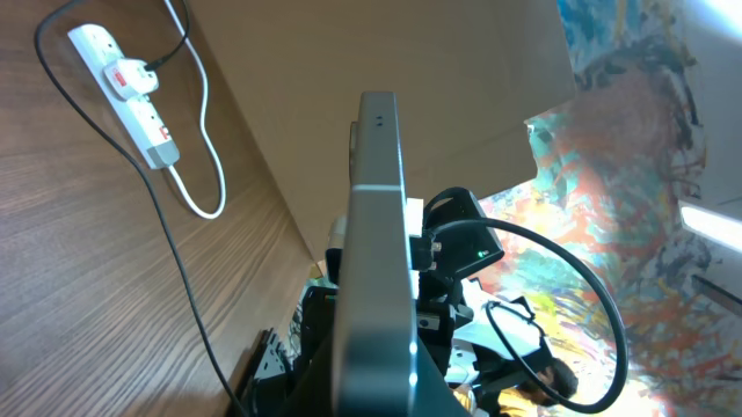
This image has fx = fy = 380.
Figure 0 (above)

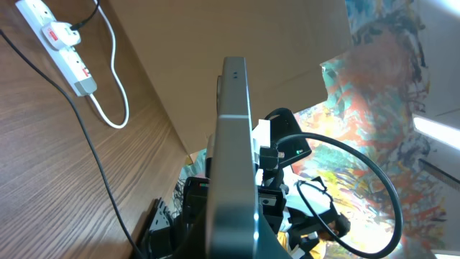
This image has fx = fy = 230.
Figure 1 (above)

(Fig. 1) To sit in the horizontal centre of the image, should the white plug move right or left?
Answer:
right
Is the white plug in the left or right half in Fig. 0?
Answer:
left
